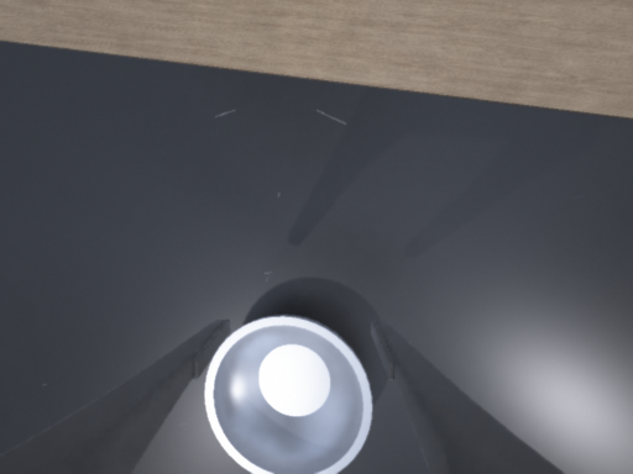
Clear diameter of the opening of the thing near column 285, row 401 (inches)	4
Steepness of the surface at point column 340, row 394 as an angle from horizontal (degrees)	30
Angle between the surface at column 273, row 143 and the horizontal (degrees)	0
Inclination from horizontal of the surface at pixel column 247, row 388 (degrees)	30
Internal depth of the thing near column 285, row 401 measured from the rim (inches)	1
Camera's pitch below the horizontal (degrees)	82
